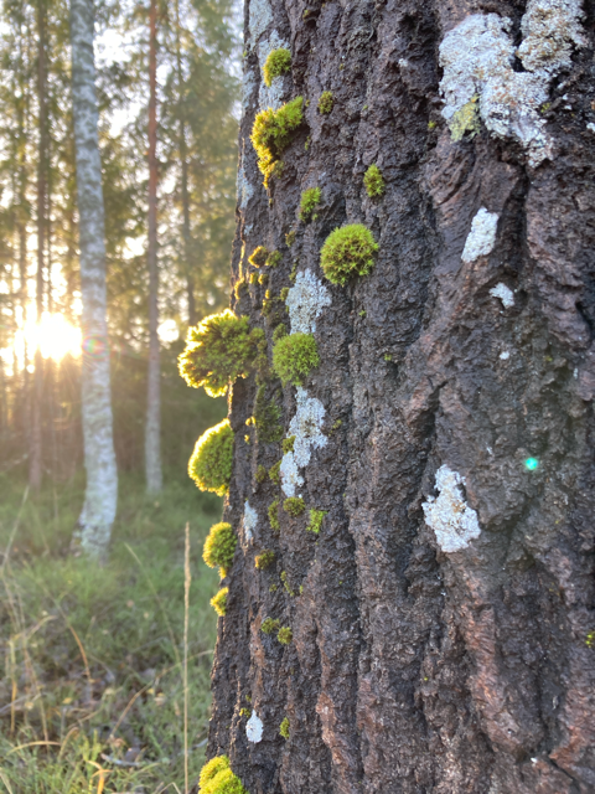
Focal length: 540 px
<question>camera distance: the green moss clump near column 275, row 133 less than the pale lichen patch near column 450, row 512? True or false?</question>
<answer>false</answer>
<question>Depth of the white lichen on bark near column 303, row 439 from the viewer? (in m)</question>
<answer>about 0.358 metres</answer>
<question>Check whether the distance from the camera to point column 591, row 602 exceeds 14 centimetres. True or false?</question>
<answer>true</answer>
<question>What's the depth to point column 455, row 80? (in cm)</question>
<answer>about 29.6 centimetres</answer>
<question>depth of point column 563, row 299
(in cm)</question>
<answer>about 26.8 centimetres</answer>
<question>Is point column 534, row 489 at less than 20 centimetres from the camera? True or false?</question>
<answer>false</answer>
